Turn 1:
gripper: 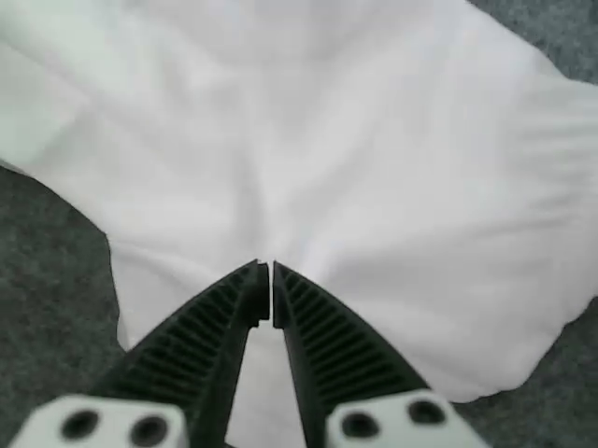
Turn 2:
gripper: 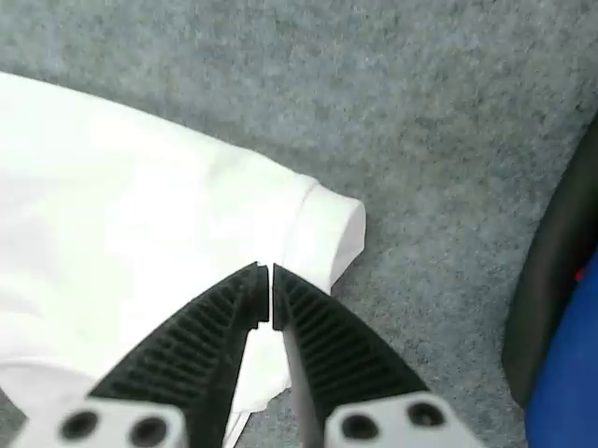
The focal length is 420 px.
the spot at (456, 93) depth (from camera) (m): 0.162
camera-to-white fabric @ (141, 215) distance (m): 0.179
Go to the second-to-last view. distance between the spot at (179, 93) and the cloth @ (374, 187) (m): 0.086
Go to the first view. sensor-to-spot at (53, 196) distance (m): 0.175
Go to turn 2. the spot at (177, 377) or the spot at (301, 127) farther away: spot at (301, 127)
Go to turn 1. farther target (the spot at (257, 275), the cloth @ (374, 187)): cloth @ (374, 187)
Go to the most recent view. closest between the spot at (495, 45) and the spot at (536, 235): spot at (495, 45)
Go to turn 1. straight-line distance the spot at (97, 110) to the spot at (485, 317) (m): 0.172
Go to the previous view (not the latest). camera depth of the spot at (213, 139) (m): 0.170
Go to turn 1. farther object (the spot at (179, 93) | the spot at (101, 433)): spot at (179, 93)
